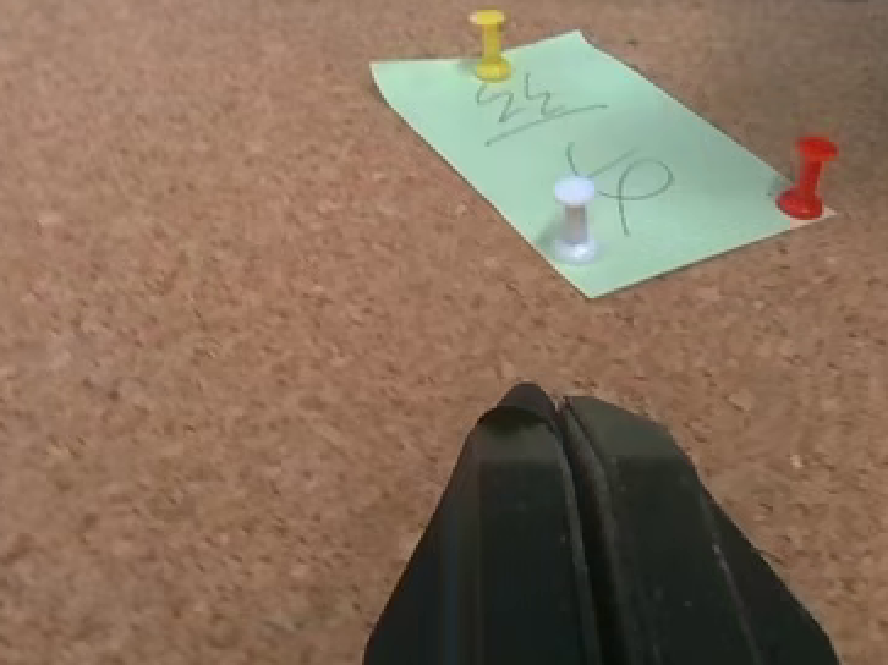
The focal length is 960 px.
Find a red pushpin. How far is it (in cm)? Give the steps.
Location: (806, 172)
Edges: (796, 217), (822, 139)
Size in pixels = √((822 - 796)² + (217 - 139)²) = 82 px
True size ≈ 1.3 cm
Distance from the camera = focal length · true size / size in pixels = 960 · 1.3 / 82 = 15.2 cm
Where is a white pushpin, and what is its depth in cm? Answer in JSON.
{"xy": [571, 216], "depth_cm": 14.4}
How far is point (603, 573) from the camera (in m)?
0.07
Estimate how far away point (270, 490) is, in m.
0.11
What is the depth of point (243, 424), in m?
0.12
